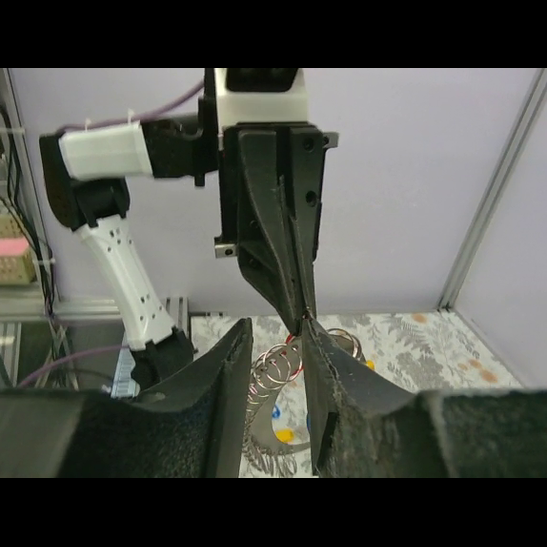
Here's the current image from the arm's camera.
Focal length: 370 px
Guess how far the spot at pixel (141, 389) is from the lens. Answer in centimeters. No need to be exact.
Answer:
The range from the camera to the spot at pixel (141, 389) is 58 cm.
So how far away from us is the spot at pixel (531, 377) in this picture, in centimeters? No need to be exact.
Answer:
The z-distance from the camera to the spot at pixel (531, 377) is 80 cm.
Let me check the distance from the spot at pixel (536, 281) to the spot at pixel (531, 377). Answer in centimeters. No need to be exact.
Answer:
The estimated distance from the spot at pixel (531, 377) to the spot at pixel (536, 281) is 21 cm.
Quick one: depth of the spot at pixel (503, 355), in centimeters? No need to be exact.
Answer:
The spot at pixel (503, 355) sits 86 cm from the camera.
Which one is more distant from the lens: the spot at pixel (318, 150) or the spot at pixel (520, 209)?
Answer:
Looking at the spot at pixel (318, 150) and the spot at pixel (520, 209), the one further back is the spot at pixel (520, 209).
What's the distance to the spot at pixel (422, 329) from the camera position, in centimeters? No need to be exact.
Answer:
The spot at pixel (422, 329) has a depth from the camera of 92 cm.
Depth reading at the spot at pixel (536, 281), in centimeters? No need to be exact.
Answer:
The camera is separated from the spot at pixel (536, 281) by 79 cm.
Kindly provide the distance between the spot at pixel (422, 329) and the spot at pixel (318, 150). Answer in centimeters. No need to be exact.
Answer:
The real-world distance between the spot at pixel (422, 329) and the spot at pixel (318, 150) is approximately 80 cm.
